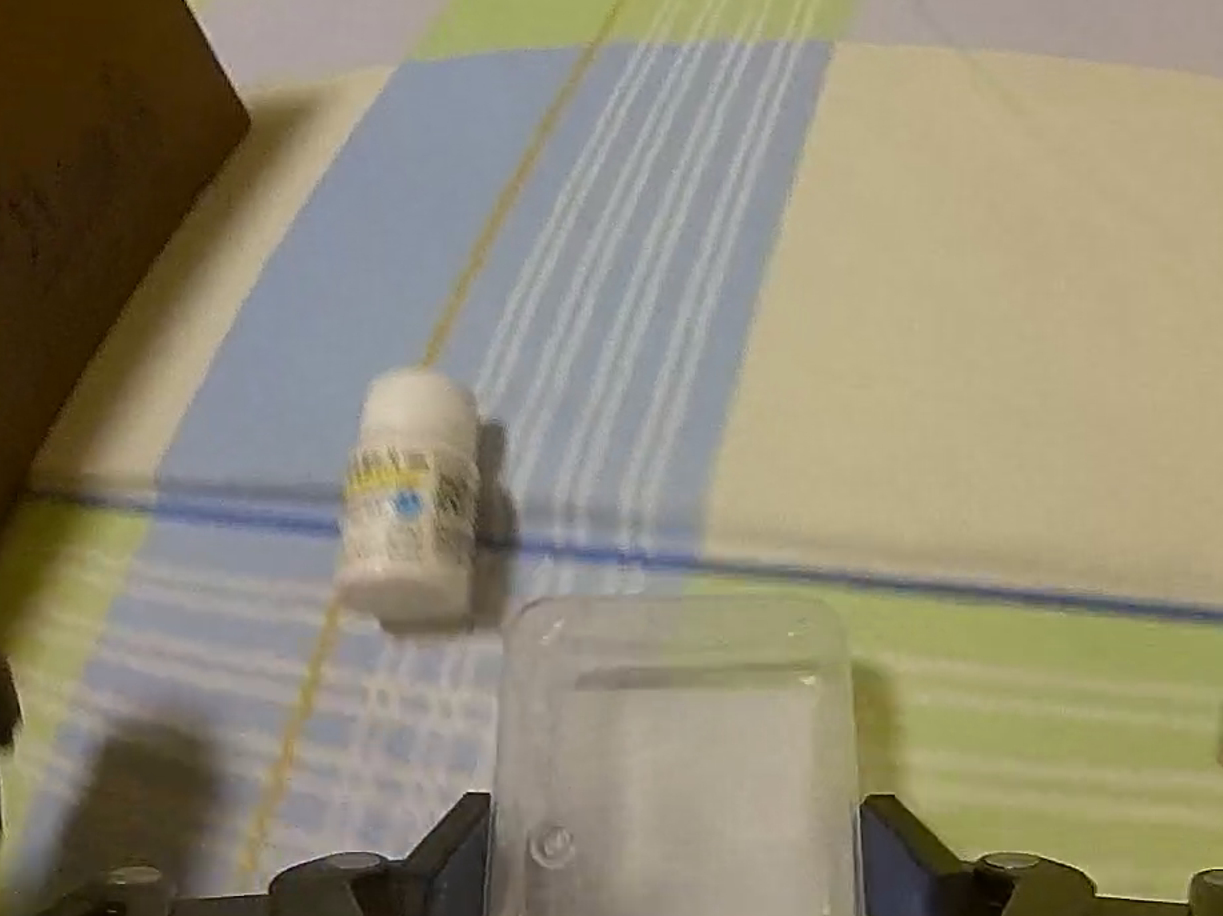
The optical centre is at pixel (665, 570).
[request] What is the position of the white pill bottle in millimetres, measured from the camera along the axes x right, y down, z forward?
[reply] -52, -15, 186
